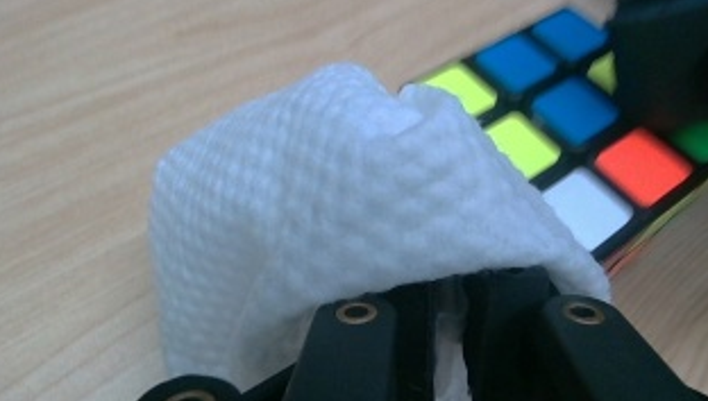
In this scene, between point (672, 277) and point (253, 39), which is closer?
point (672, 277)

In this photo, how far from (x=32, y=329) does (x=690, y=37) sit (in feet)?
0.57

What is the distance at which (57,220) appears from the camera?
161 mm

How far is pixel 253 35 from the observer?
0.682 feet

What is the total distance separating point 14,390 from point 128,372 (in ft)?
0.09

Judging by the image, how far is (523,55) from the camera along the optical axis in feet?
0.37

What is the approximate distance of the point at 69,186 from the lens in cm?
16.9

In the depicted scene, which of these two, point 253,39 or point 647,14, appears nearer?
point 647,14

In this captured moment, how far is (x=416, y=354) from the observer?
6.4 cm

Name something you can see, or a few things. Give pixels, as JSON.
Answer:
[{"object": "bunched white paper wipe", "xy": [346, 195]}]

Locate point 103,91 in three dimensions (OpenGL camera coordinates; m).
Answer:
(-0.093, 0.040, -0.193)

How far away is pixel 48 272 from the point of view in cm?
15.1

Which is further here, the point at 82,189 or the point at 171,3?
the point at 171,3

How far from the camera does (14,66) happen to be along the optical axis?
0.662ft

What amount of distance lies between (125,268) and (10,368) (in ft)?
0.12

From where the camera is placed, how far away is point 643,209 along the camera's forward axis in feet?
0.30

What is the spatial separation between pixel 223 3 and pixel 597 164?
180mm

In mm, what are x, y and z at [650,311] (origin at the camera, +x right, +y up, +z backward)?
(87, -33, -136)
